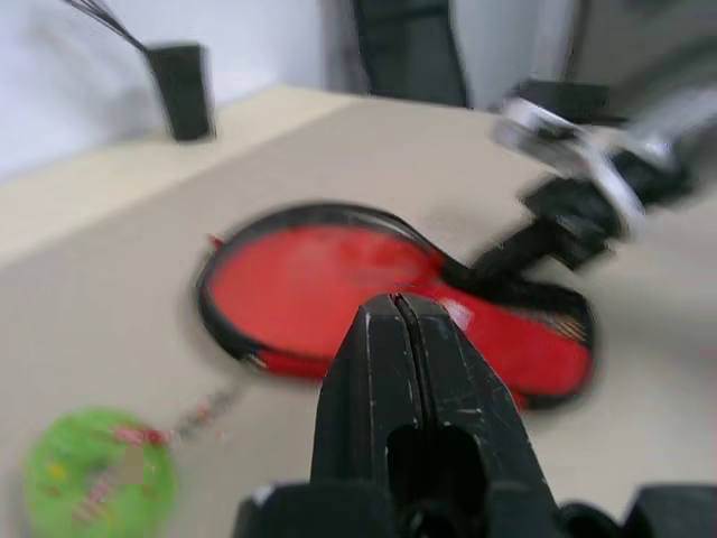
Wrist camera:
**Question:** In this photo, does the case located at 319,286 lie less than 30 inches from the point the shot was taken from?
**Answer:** Yes

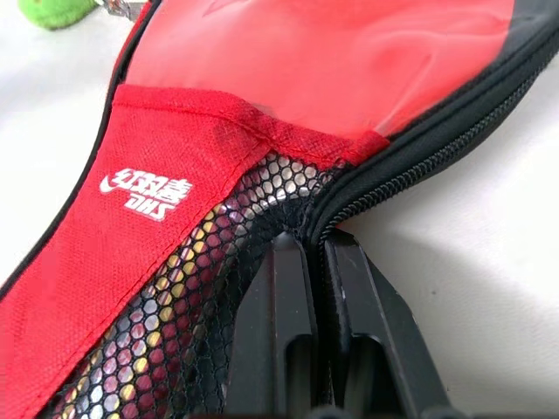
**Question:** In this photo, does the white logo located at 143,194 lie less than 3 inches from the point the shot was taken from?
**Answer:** No

